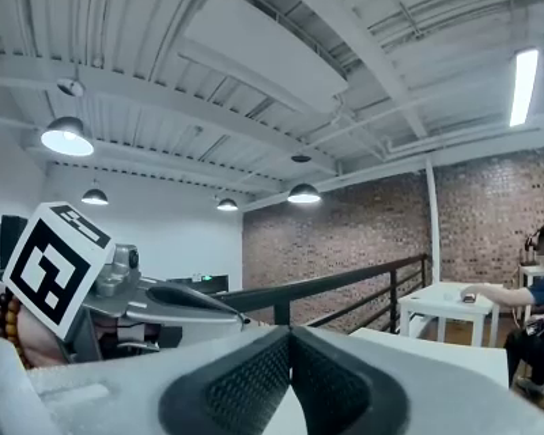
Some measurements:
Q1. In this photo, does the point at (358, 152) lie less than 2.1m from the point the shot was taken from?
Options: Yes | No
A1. No

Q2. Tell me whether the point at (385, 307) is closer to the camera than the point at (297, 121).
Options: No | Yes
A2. Yes

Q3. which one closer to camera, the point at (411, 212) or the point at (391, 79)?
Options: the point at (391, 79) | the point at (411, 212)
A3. the point at (391, 79)

